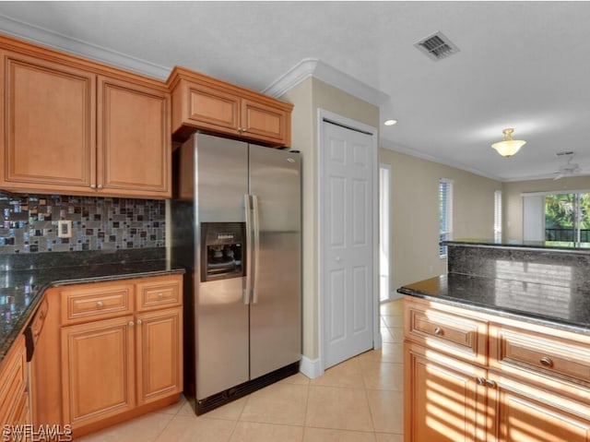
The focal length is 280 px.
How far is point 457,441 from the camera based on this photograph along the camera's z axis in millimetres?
1286

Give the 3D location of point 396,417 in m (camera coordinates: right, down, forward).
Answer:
(0.67, 1.29, 1.88)

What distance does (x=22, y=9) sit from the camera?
66.0 inches

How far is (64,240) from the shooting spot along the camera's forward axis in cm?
204

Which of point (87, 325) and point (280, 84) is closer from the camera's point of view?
point (87, 325)

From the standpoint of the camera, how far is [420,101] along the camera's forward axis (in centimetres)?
300

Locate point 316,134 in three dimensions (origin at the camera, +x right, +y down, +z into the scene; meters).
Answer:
(0.18, -0.72, 2.37)

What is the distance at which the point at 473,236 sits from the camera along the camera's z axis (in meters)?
6.81

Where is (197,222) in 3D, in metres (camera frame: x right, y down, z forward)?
(-0.64, 0.01, 1.88)

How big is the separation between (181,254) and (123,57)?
5.05 feet

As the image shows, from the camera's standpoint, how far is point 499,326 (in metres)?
1.17

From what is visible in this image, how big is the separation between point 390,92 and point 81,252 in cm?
297

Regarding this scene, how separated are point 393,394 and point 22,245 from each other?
2.81m

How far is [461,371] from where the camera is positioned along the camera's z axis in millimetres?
1271

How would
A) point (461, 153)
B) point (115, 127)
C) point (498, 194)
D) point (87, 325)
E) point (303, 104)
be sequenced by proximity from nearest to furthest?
1. point (87, 325)
2. point (115, 127)
3. point (303, 104)
4. point (461, 153)
5. point (498, 194)

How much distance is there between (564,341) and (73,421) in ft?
7.90

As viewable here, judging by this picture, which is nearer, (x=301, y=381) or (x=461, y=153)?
(x=301, y=381)

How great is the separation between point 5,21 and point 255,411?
9.68ft

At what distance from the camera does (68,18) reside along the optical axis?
1.75m

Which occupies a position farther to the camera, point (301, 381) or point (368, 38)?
point (301, 381)

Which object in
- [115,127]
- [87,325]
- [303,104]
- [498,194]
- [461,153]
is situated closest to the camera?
[87,325]

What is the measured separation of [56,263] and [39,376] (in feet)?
2.50

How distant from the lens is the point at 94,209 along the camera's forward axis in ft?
7.12
